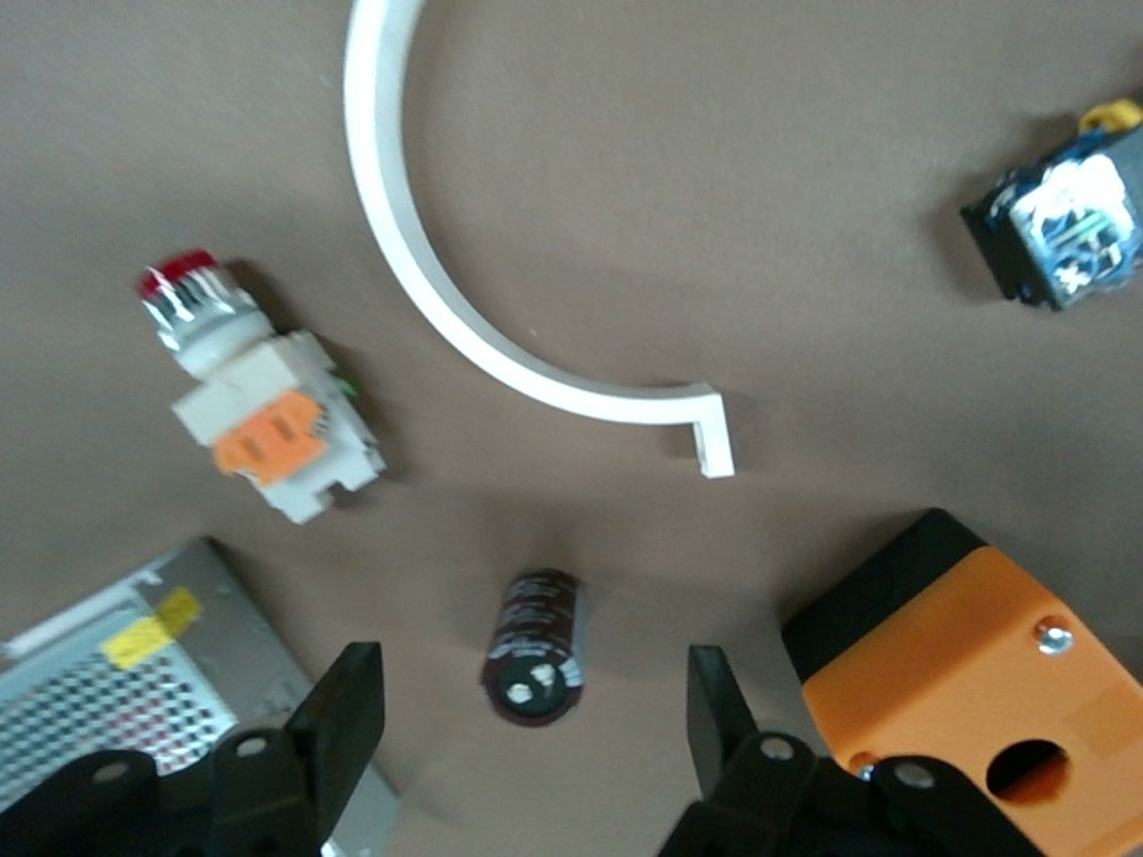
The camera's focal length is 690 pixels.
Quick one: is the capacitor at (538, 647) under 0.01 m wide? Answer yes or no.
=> No.
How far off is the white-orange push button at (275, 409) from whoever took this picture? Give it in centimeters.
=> 19.3 cm.
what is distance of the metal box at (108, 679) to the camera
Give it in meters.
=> 0.209 m.
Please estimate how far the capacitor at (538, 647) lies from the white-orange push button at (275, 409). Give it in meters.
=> 0.099 m.
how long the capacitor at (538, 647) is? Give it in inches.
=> 2.0 in.
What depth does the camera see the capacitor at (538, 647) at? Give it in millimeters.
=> 192 mm.
